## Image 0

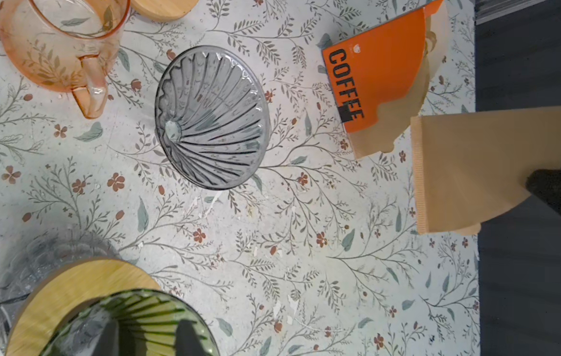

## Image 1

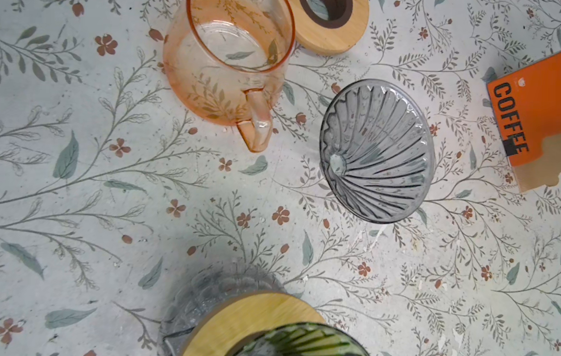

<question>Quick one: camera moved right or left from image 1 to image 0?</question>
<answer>Right.</answer>
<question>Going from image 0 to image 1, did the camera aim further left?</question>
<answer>Yes.</answer>
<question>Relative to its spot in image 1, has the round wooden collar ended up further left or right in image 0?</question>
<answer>Left.</answer>
